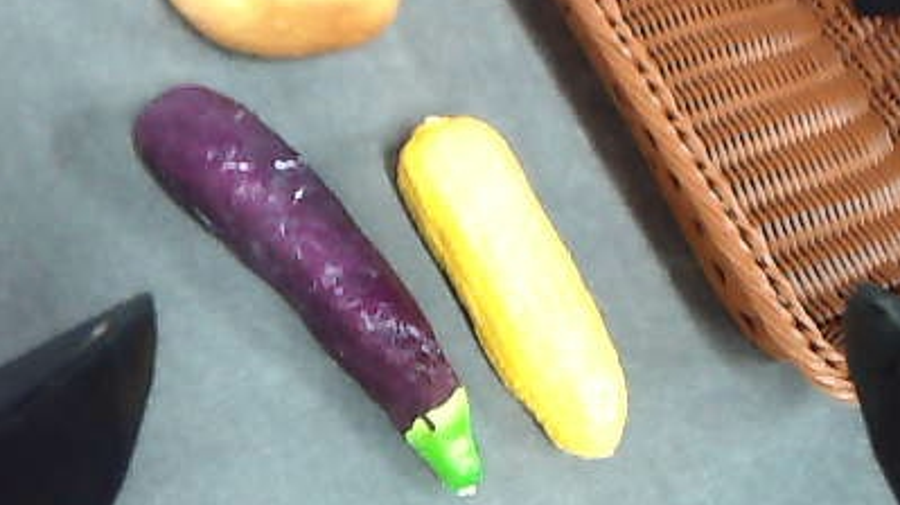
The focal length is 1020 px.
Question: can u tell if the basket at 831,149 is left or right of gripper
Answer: right

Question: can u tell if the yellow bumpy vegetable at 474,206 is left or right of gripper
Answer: left

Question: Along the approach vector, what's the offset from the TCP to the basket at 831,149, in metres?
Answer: 0.324 metres

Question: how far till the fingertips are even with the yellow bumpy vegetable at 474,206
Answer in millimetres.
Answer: 216 millimetres

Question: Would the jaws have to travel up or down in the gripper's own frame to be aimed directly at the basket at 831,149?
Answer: down

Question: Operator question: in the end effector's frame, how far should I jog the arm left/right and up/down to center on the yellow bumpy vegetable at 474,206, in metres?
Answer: left: 0.011 metres; down: 0.086 metres

